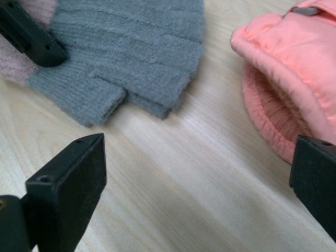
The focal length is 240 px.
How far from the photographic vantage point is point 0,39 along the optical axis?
0.526 ft

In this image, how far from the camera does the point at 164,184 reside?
0.130m

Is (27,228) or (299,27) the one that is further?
(299,27)

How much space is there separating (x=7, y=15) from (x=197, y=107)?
0.124m

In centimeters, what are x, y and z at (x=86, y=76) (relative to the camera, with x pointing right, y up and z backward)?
(-5.4, 3.3, -15.8)

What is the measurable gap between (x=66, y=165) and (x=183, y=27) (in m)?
0.131

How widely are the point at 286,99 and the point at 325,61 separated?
0.071 ft

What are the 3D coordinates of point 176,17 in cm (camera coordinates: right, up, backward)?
(0.6, 7.6, -16.7)

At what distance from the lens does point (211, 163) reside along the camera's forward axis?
5.24 inches

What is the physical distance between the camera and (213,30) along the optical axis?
183 millimetres

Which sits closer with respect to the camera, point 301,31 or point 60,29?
point 301,31

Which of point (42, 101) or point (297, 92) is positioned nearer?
point (297, 92)

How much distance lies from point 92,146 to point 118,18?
4.63 inches

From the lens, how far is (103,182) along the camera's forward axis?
0.093 meters

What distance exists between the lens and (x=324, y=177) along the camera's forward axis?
0.073m

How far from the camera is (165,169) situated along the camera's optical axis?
134mm

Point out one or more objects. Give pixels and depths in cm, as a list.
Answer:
- padded pink ski glove (319, 67): 9.7 cm

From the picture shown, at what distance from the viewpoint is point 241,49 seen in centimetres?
11.9
